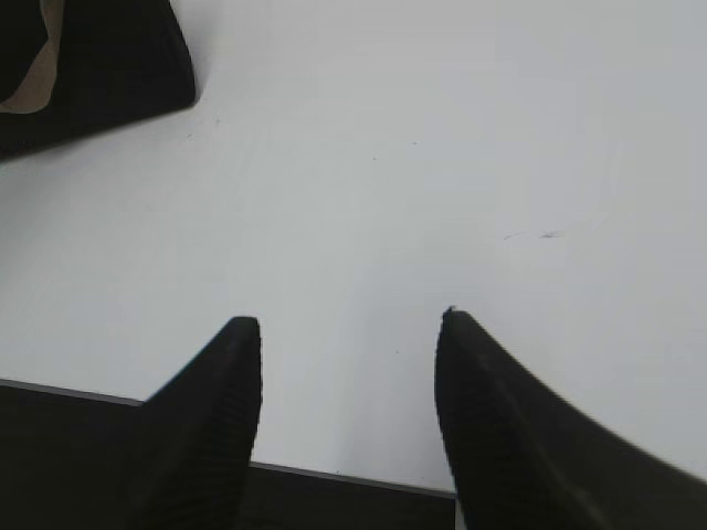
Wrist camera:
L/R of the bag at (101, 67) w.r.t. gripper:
left
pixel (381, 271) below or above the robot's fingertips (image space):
above
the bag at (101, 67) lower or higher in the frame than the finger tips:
higher
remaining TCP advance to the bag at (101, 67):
33.5 cm
